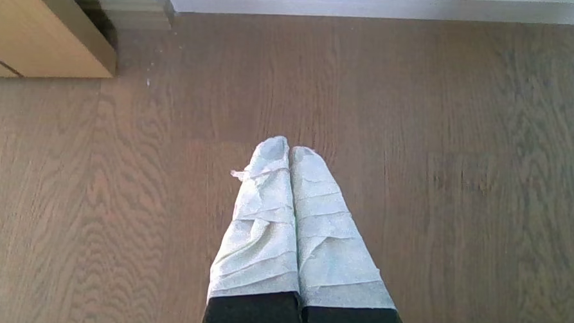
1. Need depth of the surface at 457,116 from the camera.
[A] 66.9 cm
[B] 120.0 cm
A
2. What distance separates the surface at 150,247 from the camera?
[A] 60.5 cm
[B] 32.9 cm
A
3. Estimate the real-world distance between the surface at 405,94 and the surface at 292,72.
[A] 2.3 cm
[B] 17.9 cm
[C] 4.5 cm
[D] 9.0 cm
B
